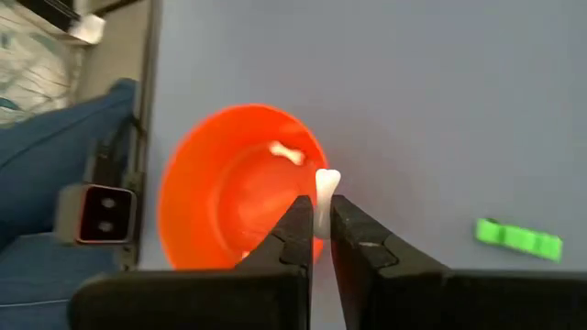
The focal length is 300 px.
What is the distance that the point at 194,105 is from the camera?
0.265 meters

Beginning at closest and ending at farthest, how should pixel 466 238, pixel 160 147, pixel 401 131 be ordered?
pixel 466 238 → pixel 401 131 → pixel 160 147

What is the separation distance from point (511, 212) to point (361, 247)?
0.141m

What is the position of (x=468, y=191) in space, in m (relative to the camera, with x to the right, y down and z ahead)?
(0.102, 0.016, 0.173)

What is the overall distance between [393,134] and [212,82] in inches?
6.38

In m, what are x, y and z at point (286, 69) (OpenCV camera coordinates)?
(-0.004, -0.075, 0.237)

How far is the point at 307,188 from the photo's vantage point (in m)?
0.206

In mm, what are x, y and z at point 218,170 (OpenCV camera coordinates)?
(-55, 5, 226)

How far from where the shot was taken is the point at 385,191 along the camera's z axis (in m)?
0.190

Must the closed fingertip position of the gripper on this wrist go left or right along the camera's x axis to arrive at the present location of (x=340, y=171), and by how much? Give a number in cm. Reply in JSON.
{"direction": "right", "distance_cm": 2.2}

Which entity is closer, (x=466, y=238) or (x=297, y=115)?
(x=466, y=238)

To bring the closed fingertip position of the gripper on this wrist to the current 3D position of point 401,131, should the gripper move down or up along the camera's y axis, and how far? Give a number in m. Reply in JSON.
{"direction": "up", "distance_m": 0.039}

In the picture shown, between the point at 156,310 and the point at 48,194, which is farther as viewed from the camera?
the point at 48,194

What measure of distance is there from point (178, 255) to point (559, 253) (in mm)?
213

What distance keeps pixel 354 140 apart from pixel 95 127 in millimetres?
392

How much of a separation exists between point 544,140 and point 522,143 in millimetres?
10

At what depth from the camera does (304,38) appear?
238mm

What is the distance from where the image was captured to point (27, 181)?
0.423 m

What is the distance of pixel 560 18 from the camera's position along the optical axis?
0.572ft

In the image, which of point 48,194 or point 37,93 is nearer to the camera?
point 48,194

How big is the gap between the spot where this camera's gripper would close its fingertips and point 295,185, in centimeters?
10.1

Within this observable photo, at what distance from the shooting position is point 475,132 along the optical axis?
0.178 meters

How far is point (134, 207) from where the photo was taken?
250 millimetres

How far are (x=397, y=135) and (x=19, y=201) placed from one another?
522 mm

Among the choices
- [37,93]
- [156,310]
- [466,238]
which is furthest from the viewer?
[37,93]

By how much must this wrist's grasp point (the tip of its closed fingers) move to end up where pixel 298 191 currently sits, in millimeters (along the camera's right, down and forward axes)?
(-6, 1, 99)

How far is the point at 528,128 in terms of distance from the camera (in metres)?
0.168
